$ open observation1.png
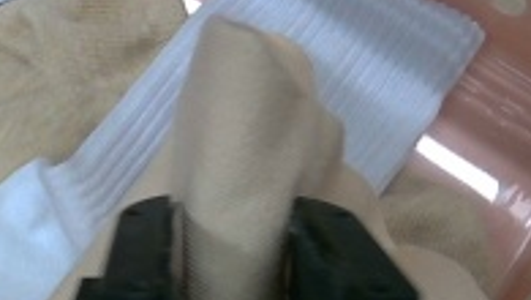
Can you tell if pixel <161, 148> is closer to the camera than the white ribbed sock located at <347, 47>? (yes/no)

yes

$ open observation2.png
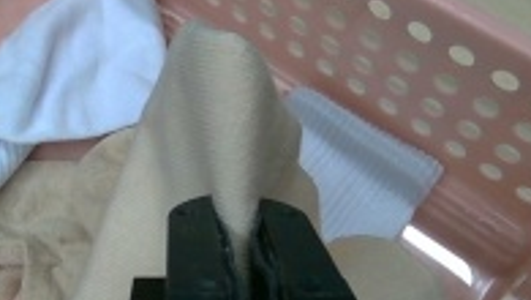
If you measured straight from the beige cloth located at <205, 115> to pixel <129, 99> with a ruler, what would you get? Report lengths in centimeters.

Pixel <129, 99> lies at a distance from the beige cloth located at <205, 115> of about 14.3 centimeters.

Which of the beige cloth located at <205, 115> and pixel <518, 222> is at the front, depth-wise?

Between pixel <518, 222> and the beige cloth located at <205, 115>, the nearer to the camera turns out to be the beige cloth located at <205, 115>.

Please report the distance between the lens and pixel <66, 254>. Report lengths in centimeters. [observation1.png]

Pixel <66, 254> sits 14.0 centimeters from the camera.

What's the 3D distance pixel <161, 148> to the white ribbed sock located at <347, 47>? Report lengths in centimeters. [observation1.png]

The real-world distance between pixel <161, 148> and the white ribbed sock located at <347, 47> is approximately 6.0 centimeters.

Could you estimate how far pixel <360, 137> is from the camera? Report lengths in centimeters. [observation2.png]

Measured from the camera, pixel <360, 137> is 24.9 centimeters away.

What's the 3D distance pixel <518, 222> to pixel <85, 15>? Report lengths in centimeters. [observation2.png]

A straight line from pixel <518, 222> to pixel <85, 15> would be 20.2 centimeters long.

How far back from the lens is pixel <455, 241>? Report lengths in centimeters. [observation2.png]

Pixel <455, 241> sits 24.1 centimeters from the camera.

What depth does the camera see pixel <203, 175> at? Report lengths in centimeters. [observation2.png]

From the lens, pixel <203, 175> is about 11.9 centimeters away.

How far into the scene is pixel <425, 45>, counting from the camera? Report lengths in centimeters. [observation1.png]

Pixel <425, 45> appears at a camera distance of 16.8 centimeters.

